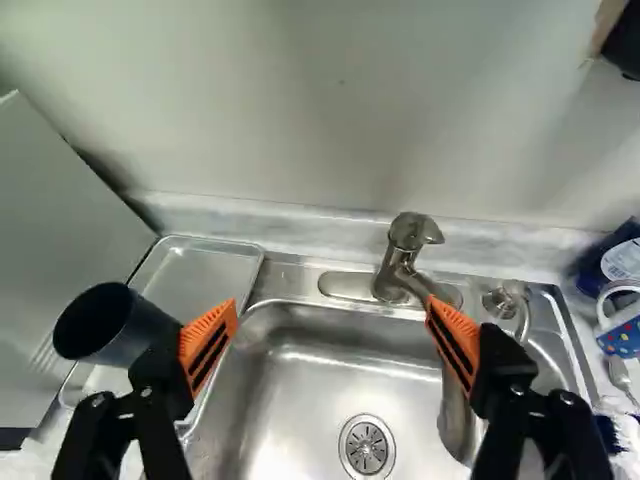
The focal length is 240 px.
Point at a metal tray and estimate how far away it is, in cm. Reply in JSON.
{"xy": [187, 274], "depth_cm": 48.7}
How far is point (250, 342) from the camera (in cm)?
48.3
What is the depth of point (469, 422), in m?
0.181
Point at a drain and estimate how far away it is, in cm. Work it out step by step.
Position in the image: (367, 447)
Opposite edges: (339, 447), (394, 447)
Size in the image = 394 - 339 = 55 px
Real size ~ 11.3 cm
Distance from the camera = focal length * real size / size in the image = 240 * 11.3 / 55 = 49.3 cm
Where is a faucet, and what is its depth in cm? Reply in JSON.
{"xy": [414, 230], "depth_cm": 28.9}
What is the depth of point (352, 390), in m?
0.540
